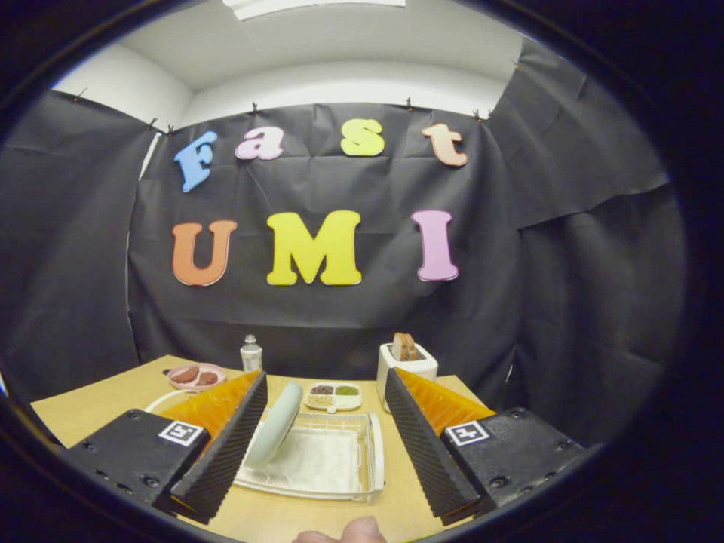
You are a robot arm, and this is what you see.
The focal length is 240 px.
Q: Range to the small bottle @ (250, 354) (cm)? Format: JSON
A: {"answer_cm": 55.0}
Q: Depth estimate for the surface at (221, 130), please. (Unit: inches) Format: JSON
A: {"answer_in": 31.9}
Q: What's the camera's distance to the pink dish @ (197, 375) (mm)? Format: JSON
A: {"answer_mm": 559}
